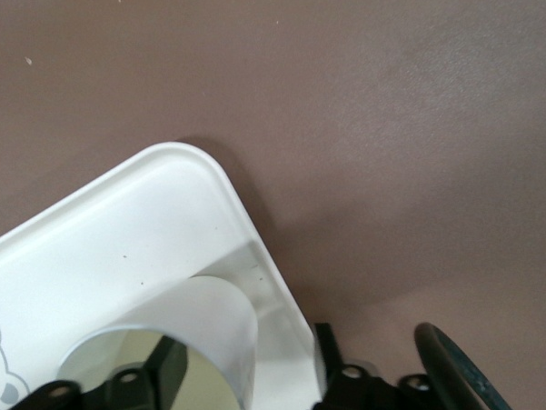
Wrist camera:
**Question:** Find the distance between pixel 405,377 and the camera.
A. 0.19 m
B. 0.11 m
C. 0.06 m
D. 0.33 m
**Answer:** B

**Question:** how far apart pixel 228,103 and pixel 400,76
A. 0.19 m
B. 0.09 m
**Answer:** B

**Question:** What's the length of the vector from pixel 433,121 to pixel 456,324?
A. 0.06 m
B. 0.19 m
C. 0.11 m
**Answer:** C

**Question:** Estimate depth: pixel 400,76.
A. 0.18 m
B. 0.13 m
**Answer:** A

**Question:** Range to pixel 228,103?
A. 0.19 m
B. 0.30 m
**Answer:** A

